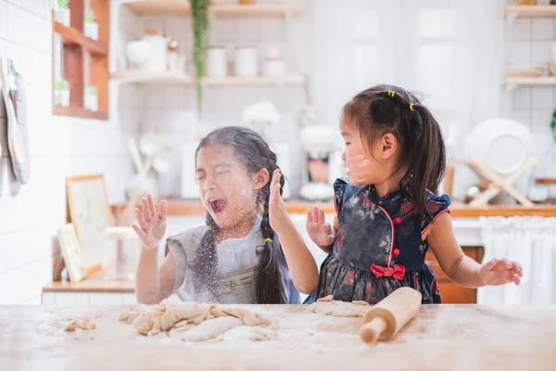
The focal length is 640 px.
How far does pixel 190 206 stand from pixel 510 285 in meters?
1.32

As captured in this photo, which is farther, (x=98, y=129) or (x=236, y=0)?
(x=236, y=0)

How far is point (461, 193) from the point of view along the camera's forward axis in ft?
8.27

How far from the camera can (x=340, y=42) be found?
2.38m

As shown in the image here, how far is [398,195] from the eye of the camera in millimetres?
1022

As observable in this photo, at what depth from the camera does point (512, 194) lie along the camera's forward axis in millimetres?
2219

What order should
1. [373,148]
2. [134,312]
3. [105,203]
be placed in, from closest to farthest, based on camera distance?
[134,312], [373,148], [105,203]

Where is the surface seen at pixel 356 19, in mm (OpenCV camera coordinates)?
(295, -624, 2400)

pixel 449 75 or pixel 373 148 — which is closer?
pixel 373 148

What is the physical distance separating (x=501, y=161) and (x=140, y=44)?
1.32 meters

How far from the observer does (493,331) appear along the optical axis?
0.75 meters

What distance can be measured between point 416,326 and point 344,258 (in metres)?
0.28

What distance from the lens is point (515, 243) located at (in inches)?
82.7

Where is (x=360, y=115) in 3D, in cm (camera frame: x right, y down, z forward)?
(13, -11, 98)

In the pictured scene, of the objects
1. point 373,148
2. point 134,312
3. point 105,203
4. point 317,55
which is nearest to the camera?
point 134,312

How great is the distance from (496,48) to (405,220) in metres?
1.64

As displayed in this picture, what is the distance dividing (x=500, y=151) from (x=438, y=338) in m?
1.62

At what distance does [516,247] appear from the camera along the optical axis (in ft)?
6.89

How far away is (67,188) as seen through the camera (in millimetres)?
1796

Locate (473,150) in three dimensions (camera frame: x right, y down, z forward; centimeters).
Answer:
(69, -12, 226)

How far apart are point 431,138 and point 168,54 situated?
153 cm

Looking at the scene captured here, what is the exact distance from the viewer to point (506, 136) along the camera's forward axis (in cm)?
219
